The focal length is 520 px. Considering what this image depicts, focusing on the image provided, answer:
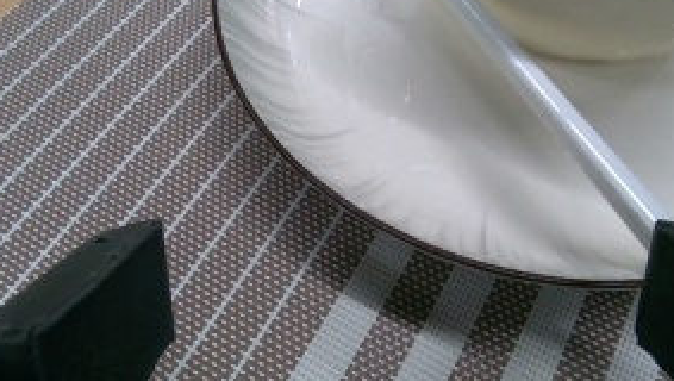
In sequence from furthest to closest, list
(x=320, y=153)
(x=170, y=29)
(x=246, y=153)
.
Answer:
1. (x=170, y=29)
2. (x=246, y=153)
3. (x=320, y=153)

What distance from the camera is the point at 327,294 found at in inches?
5.37

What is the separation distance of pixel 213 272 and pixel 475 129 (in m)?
0.09

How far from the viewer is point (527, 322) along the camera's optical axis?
131mm

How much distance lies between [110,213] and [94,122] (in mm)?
33

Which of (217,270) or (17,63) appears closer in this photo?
(217,270)

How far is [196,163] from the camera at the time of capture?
156 mm

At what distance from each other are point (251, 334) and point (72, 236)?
59 millimetres

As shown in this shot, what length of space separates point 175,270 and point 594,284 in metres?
0.10

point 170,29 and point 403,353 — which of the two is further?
point 170,29

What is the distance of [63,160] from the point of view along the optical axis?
158 mm

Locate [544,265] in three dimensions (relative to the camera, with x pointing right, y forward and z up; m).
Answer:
(0.046, 0.113, -0.017)

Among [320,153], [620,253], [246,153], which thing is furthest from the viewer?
[246,153]

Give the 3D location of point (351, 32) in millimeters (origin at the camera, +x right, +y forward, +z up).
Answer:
(5, 168, 51)

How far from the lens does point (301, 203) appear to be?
149mm

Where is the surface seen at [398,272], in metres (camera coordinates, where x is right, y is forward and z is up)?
(0.017, 0.139, -0.022)

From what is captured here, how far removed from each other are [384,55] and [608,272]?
9.5cm

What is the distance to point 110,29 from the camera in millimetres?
182

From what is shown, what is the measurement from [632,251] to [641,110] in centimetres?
6.0

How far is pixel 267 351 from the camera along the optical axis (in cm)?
13.0

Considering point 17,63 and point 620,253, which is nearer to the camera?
point 620,253

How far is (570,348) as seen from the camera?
0.419 ft

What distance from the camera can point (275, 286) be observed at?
138 mm
